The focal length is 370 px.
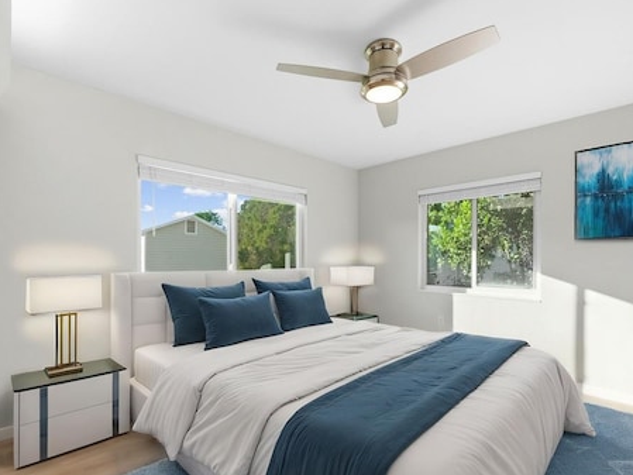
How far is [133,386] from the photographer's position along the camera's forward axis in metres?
2.72

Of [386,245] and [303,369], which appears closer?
[303,369]

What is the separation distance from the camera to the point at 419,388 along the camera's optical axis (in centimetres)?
176

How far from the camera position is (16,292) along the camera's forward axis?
2.62 meters

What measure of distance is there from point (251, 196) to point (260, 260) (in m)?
0.71

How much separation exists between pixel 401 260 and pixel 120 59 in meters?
3.59

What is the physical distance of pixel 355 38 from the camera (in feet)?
7.52

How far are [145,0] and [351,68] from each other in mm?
1285

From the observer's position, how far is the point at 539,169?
365cm

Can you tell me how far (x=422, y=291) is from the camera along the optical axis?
4.58 m

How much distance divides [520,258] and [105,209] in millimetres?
3975

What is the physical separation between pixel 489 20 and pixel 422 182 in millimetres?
2580

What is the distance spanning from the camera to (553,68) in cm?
258

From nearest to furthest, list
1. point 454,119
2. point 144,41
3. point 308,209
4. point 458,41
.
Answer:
point 458,41, point 144,41, point 454,119, point 308,209

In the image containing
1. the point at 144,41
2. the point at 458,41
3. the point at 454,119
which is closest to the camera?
the point at 458,41

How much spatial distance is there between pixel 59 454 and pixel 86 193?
183 centimetres

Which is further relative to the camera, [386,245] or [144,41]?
[386,245]

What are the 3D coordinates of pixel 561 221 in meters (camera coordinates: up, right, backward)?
(0.14, 2.38, -3.51)

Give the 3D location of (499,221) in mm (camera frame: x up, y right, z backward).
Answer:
(161, 2026, -4019)

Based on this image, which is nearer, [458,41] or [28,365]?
[458,41]

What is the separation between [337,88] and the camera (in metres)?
2.97

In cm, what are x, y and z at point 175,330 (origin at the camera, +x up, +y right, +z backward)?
(-72, -107, -283)

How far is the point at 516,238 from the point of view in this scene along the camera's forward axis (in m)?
3.89
